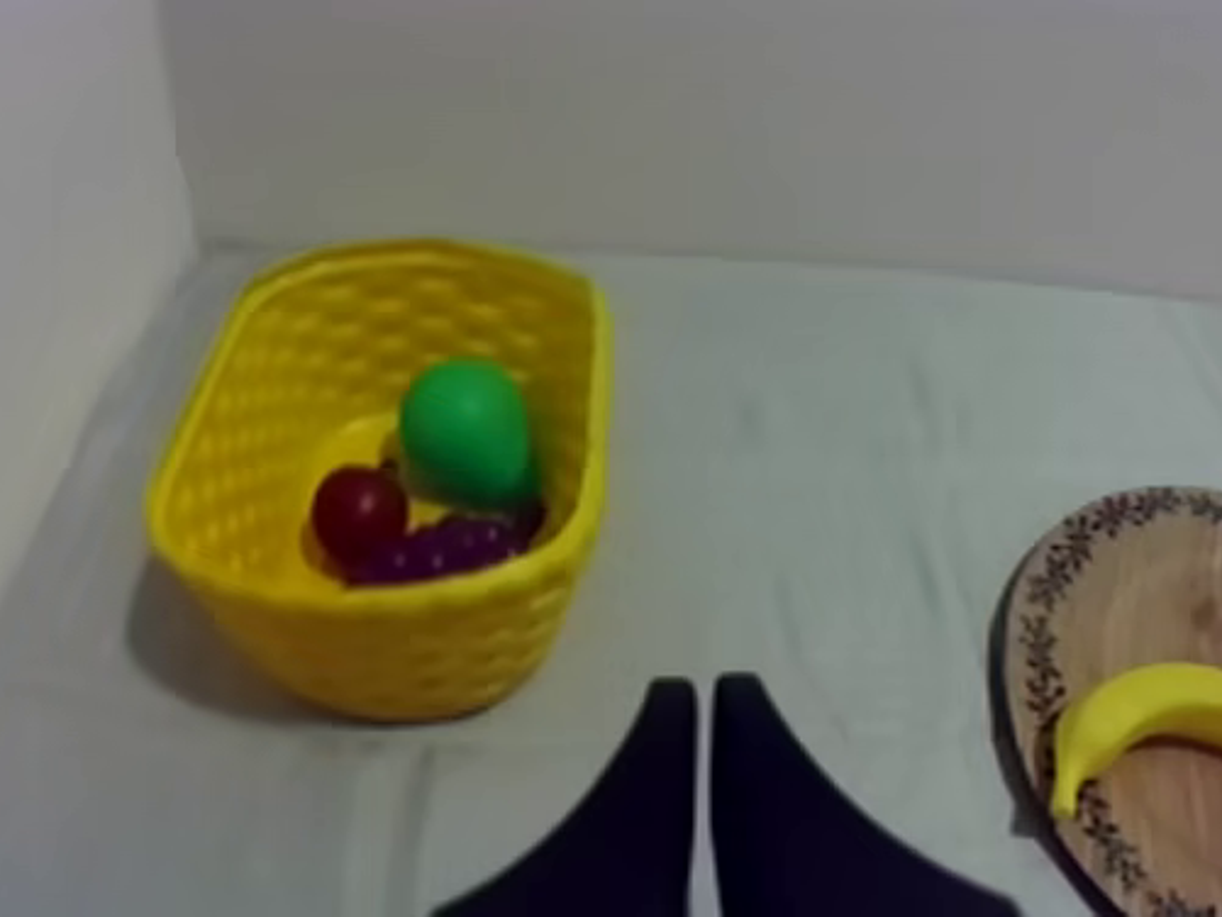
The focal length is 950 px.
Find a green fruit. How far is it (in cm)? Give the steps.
Position in the image: (464, 415)
Edge pixels: (404, 445), (527, 428)
Apparent size = sqrt((527 - 404)**2 + (445 - 428)**2) = 124 px
True size ~ 6.0 cm
Distance = focal length * true size / apparent size = 950 * 6.0 / 124 = 46.0 cm
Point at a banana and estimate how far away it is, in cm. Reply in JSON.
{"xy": [1191, 701], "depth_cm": 37.4}
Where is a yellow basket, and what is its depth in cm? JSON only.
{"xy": [354, 313], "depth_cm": 46.0}
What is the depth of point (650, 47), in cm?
57.4
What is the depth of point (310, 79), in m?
0.579
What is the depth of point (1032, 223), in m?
0.656
